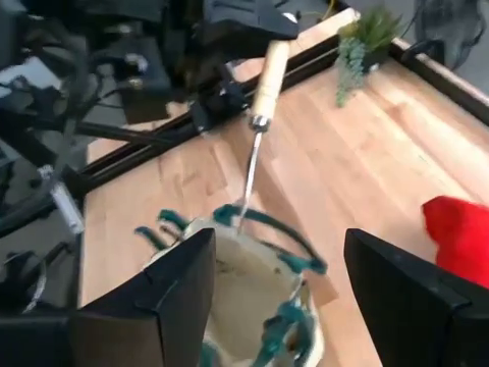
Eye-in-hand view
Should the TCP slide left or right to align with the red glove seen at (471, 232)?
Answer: I'm going with right.
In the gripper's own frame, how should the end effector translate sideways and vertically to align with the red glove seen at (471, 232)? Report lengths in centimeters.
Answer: The alignment correction needed for the red glove seen at (471, 232) in the end effector's frame is 22.6 cm to the right and 12.0 cm down.
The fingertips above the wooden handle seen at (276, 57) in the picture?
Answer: No.
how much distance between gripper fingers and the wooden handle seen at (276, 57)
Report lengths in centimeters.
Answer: approx 17.9 cm
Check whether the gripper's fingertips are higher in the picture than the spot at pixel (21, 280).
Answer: Yes.
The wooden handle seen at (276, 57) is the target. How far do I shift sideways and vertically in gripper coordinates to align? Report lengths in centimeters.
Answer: It's 0.5 cm to the right and 5.8 cm up in the gripper's frame.
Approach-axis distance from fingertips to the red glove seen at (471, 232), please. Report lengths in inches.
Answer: Close to 8.7 in.
